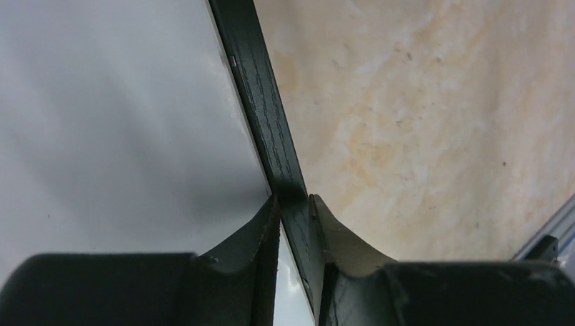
Question: Where along the depth axis is pixel [426, 90], counting from the camera?
A. 203 millimetres B. 99 millimetres
Answer: A. 203 millimetres

Question: How far away does pixel [405, 149] sit from the point where this was shot?
A. 117 millimetres B. 67 millimetres C. 206 millimetres
Answer: C. 206 millimetres

Question: Distance of pixel [558, 166] from camera < 160 millimetres?
A. No B. Yes
Answer: A. No

Question: Depth to pixel [543, 196], please.
A. 638 millimetres B. 338 millimetres
Answer: B. 338 millimetres

Question: Relative to the camera, is pixel [517, 86] farther off than pixel [535, 185]?
A. Yes B. No
Answer: B. No

Question: Camera-to-pixel [331, 146] range?
A. 174 millimetres B. 273 millimetres
Answer: A. 174 millimetres

Question: Straight-line distance, pixel [405, 149] to pixel [535, 185]?
A. 223 millimetres B. 370 millimetres C. 134 millimetres
Answer: A. 223 millimetres

